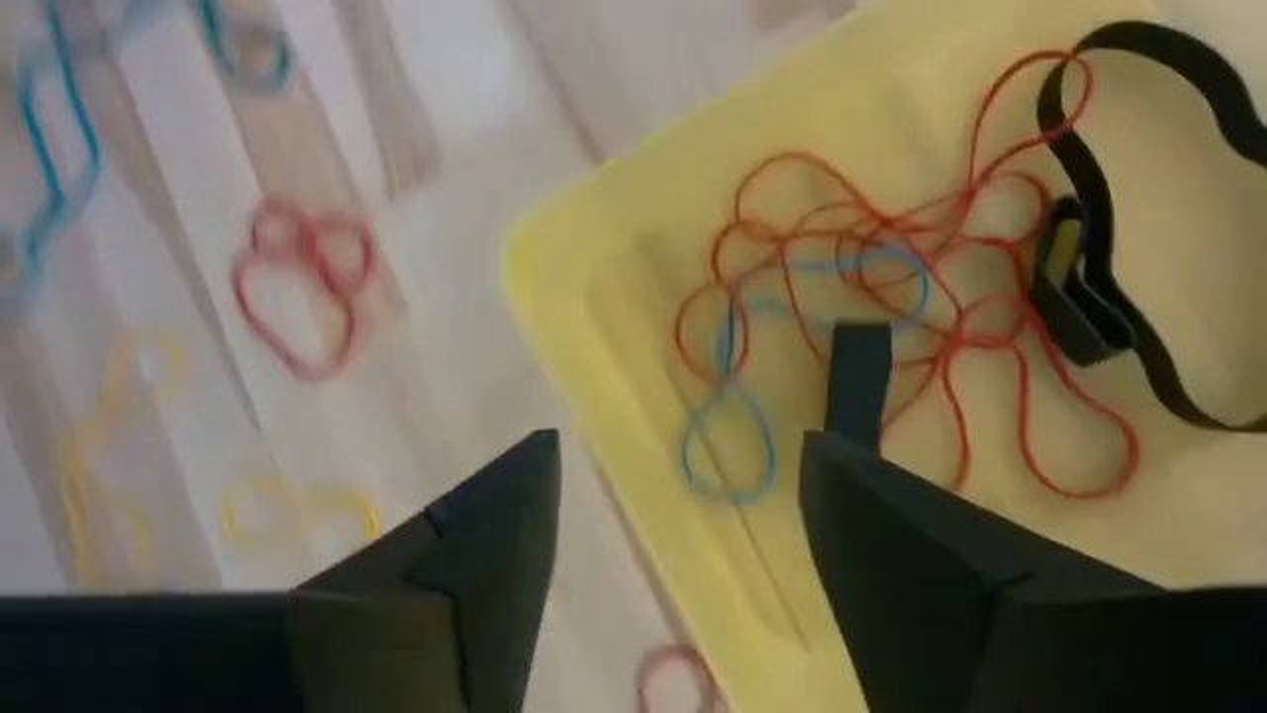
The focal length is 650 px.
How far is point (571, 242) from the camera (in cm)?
26.7
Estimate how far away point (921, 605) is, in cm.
7.1
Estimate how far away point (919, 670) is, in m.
0.07
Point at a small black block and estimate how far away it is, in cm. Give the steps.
Pixel: (854, 377)
Endpoints: (828, 383), (886, 389)
Size in pixels = sqrt((886 - 828)**2 + (389 - 383)**2) = 58 px
True size ~ 1.9 cm
Depth = focal length * true size / size in pixels = 650 * 1.9 / 58 = 21.3 cm
